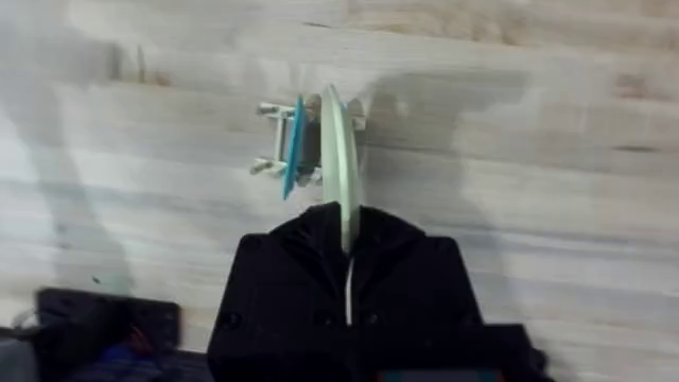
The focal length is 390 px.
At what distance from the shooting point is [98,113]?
495 millimetres

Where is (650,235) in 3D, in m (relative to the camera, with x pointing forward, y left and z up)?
(0.476, -0.377, -0.061)

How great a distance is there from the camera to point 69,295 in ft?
1.781

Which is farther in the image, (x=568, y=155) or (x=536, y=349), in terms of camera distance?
(x=536, y=349)

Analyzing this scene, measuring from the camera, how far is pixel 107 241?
528mm

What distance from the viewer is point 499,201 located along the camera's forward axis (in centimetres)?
48.1

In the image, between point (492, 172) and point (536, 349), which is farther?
point (536, 349)

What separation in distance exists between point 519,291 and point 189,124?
47.3 centimetres

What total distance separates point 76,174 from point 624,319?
738 millimetres

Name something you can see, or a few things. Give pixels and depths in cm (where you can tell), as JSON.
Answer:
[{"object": "plate", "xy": [341, 149]}, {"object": "dish rack", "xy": [278, 138], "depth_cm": 47.5}]

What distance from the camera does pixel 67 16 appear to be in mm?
475

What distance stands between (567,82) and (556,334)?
32.2 cm

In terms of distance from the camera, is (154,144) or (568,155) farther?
(154,144)

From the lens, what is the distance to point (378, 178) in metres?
0.486

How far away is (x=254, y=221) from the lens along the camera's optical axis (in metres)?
0.508

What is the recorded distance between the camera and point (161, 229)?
0.519 m

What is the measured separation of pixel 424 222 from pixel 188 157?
12.34 inches

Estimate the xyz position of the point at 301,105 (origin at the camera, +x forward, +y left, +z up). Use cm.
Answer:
(39.1, 4.3, 8.1)
